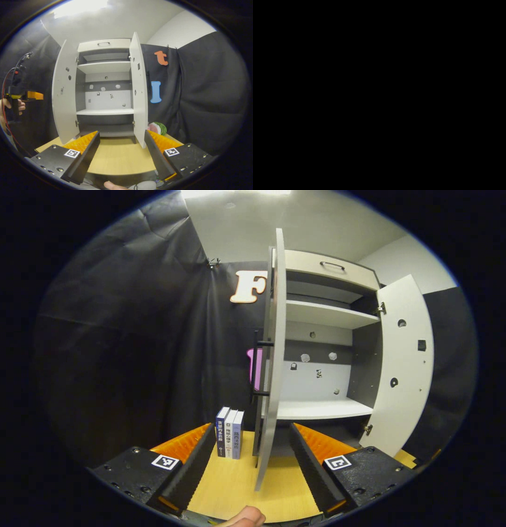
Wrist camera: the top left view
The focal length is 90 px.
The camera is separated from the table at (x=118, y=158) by 16.1 in.
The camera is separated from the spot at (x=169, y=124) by 41.9 in.
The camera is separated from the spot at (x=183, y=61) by 36.9 in.
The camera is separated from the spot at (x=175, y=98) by 41.0 in.
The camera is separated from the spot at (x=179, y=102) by 41.1 in.
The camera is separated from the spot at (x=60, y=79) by 15.1 in.
